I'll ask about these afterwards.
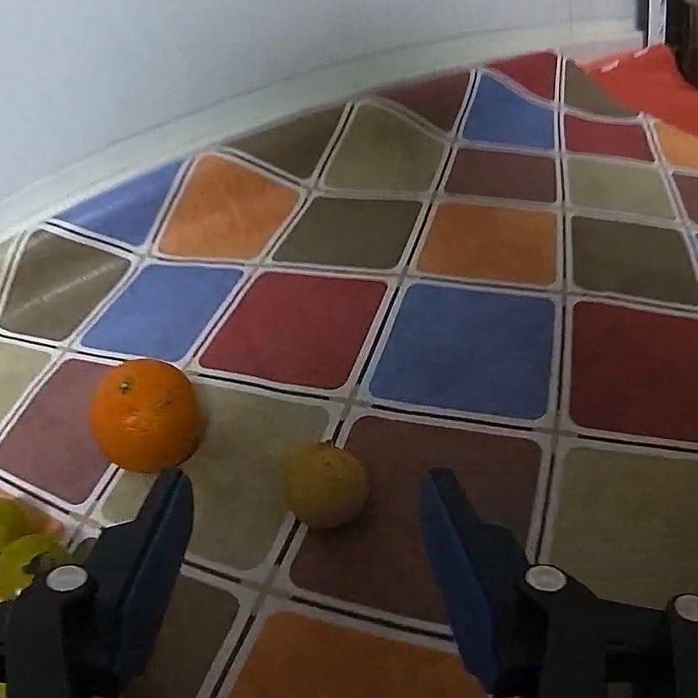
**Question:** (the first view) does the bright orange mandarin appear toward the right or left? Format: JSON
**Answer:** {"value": "left"}

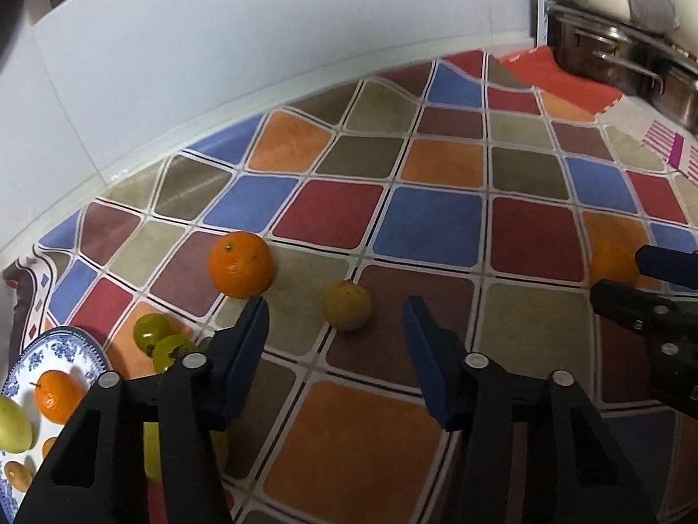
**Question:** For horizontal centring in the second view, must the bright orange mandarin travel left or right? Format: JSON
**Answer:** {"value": "right"}

